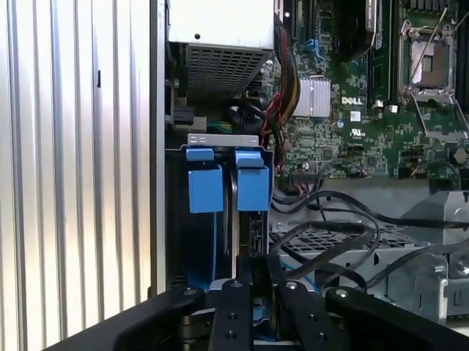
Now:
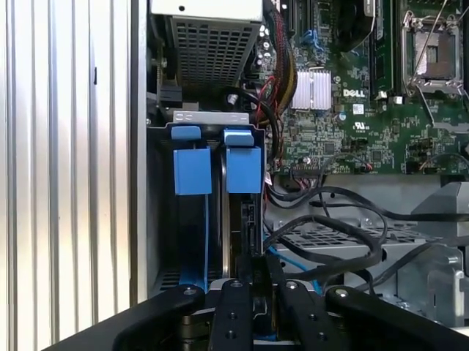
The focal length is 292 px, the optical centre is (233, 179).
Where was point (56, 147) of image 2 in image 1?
[61, 150]
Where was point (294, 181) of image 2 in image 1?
[293, 186]
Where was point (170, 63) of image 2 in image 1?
[181, 83]
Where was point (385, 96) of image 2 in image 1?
[381, 105]
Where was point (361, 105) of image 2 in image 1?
[358, 112]
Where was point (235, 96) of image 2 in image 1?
[240, 107]
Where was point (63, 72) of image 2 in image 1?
[67, 76]
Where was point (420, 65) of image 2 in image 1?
[415, 74]
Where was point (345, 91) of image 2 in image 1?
[343, 98]
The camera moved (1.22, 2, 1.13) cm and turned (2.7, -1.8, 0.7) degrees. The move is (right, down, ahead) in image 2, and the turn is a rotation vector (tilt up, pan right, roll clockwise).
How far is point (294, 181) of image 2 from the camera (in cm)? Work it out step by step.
Match in image 1: (293, 186)
Lens distortion: small
Without the rotation = (293, 186) rotated by (-2.7, 1.8, -0.7) degrees = (303, 199)
Parallax in y = 199 − 181 = 18 px
Pixels from centre = 199 − 179 = 20 px
Depth = (focal length × move down − pixels from centre × move ahead) / parallax = (292 × 2 − 20 × 1.13) / 18 = (584 − 22.6) / 18 = 561.4 / 18 = 31.2 cm
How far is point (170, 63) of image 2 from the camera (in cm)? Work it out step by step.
Match in image 1: (181, 83)
Lens distortion: small
Without the rotation = (181, 83) rotated by (-2.7, 1.8, -0.7) degrees = (190, 99)
Parallax in y = 99 − 63 = 36 px
Pixels from centre = 99 − 179 = -80 px
Depth = (focal length × move down − pixels from centre × move ahead) / parallax = (292 × 2 − (-80) × 1.13) / 36 = (584 − (-90.4)) / 36 = 674.4 / 36 = 18.7 cm
